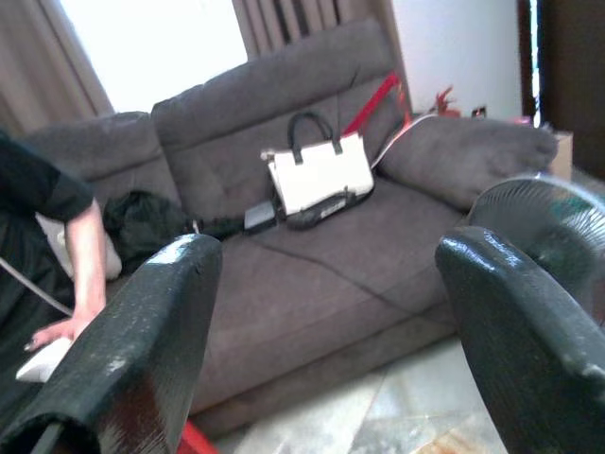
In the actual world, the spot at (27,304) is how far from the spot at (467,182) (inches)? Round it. About 35 inches, straight-line.
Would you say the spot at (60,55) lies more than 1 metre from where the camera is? Yes.
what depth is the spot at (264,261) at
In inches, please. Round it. That's 37 inches.
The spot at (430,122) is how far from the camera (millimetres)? 1177 millimetres, roughly.
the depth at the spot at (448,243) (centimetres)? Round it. That's 10 centimetres.
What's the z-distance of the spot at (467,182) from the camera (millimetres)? I'd estimate 882 millimetres.
